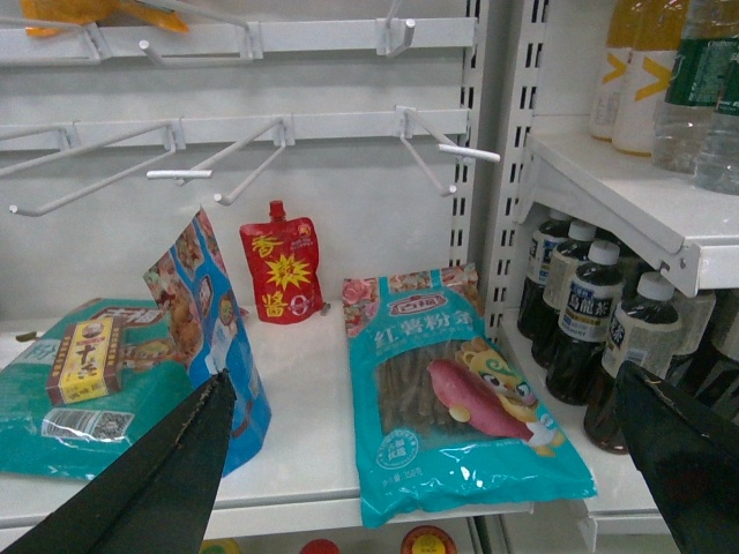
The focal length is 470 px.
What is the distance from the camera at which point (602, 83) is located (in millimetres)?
557

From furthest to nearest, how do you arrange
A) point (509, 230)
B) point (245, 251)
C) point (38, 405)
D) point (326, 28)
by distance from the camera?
1. point (509, 230)
2. point (245, 251)
3. point (326, 28)
4. point (38, 405)

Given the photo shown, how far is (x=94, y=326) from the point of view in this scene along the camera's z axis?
1.733 feet

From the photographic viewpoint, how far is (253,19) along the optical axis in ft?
1.74

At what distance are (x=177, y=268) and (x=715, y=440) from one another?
35.8 centimetres

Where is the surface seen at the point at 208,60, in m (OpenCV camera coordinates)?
(-0.195, -0.260, 0.525)

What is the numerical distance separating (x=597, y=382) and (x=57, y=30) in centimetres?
69.7

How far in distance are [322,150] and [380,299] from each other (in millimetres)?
220

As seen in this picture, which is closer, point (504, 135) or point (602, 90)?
point (602, 90)

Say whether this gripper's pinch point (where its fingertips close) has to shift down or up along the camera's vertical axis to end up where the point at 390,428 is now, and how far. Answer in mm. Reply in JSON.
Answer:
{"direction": "down", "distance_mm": 115}

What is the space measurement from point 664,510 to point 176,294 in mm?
341

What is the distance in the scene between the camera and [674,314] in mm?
454

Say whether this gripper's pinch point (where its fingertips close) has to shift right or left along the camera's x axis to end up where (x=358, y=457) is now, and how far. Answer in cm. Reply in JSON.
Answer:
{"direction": "left", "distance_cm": 2.9}

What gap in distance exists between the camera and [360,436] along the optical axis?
459mm

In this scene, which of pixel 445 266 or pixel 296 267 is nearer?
pixel 296 267

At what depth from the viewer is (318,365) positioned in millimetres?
588

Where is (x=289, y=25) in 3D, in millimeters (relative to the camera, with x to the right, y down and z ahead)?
(-99, -288, 505)

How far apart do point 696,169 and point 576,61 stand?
0.25 metres

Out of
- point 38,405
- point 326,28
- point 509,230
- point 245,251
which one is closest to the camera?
point 38,405

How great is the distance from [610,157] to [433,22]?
0.813ft

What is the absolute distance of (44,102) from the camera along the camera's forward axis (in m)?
0.54

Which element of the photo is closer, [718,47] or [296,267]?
[718,47]

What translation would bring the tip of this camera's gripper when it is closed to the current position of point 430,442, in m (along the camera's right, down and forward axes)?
(0.037, 0.119, 0.325)

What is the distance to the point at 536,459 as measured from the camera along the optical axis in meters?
0.41

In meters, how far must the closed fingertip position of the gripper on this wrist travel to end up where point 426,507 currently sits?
0.34

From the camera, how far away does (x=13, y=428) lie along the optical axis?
0.42 metres

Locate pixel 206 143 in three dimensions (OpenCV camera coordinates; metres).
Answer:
(-0.219, -0.183, 0.583)
